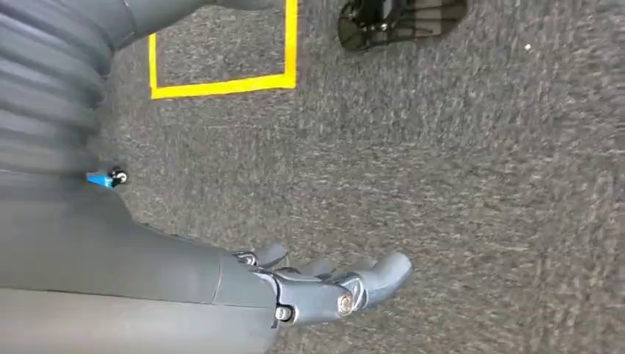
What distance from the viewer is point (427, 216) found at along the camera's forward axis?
1.477 ft

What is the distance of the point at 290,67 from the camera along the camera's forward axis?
54.5 centimetres

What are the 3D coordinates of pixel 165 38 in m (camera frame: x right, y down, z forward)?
(-0.334, -0.318, 0.715)

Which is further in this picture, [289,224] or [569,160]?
[289,224]

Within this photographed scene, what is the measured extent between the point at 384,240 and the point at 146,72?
68.1 cm

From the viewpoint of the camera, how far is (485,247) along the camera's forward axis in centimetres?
41.5

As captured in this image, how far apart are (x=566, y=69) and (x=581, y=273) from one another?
0.23 meters

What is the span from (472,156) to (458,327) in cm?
23.8

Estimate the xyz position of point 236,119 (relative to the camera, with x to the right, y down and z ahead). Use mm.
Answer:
(-149, -117, 623)

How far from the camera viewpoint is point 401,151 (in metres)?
0.46

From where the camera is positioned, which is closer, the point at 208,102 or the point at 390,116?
the point at 390,116

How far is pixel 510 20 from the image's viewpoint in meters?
0.38

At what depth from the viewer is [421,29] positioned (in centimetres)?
41.8

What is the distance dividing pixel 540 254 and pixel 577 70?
0.703ft

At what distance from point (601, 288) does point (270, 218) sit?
0.48 meters

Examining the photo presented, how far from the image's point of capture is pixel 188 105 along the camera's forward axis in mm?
697

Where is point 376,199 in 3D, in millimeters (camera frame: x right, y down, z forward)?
(96, 31, 489)

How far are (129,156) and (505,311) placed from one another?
88.8 centimetres

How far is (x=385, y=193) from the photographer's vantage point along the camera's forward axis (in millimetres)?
480

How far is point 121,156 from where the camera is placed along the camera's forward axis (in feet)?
2.84

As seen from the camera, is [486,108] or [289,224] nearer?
[486,108]
